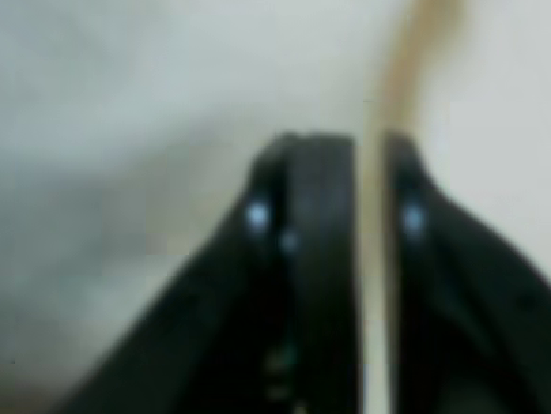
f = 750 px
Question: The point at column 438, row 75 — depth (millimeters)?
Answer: 210 mm.

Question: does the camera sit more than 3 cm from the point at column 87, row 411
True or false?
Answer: True.

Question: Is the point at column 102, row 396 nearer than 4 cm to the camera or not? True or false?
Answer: False.

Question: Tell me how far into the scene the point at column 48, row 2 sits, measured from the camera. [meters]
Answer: 0.185 m.

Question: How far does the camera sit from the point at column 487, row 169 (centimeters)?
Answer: 20.8 cm.

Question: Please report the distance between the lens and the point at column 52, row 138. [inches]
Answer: 6.8 in.

